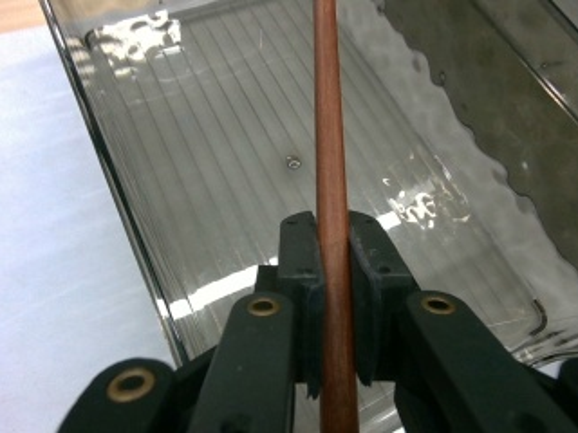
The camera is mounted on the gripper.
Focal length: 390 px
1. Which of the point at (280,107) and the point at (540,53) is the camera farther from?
the point at (280,107)
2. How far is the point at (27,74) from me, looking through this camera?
215 millimetres
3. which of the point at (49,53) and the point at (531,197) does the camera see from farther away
the point at (49,53)
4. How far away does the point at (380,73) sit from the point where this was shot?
230 millimetres
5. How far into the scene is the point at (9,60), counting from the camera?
218 millimetres
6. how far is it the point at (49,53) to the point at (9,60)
21 millimetres
